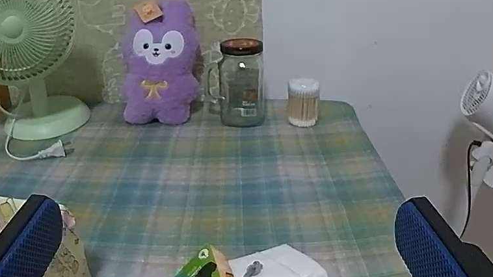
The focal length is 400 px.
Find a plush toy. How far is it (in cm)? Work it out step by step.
Location: (160, 88)
Edge pixels: (126, 62), (194, 62)
Apparent size = 194 - 126 = 68 px
Physical size ~ 12.0 cm
Depth = focal length * physical size / apparent size = 400 * 12.0 / 68 = 70.6 cm
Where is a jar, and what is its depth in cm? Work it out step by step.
Location: (240, 67)
Edge pixels: (233, 38), (236, 126)
Apparent size = sqrt((236 - 233)**2 + (126 - 38)**2) = 88 px
Physical size ~ 14.9 cm
Depth = focal length * physical size / apparent size = 400 * 14.9 / 88 = 67.7 cm
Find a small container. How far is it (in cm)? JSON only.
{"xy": [302, 111], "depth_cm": 67.2}
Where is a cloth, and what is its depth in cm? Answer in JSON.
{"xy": [150, 194], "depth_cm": 49.8}
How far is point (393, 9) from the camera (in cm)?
73.1
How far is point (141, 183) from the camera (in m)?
0.520
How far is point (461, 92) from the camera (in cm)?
78.4
